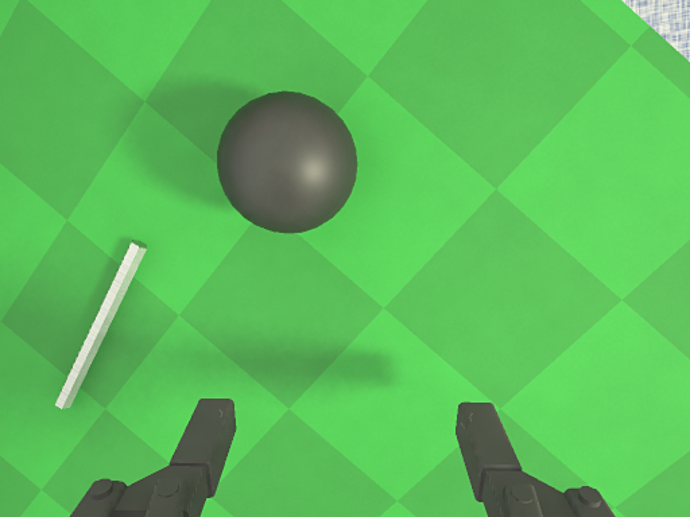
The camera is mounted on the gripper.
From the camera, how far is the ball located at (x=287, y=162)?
About 11.4 cm.
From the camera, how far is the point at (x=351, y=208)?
About 15.4 cm.
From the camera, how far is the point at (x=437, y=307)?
About 15.7 cm.
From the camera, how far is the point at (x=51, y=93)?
About 16.1 cm.
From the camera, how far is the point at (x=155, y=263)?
About 16.8 cm.
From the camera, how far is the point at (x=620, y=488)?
About 16.0 cm.
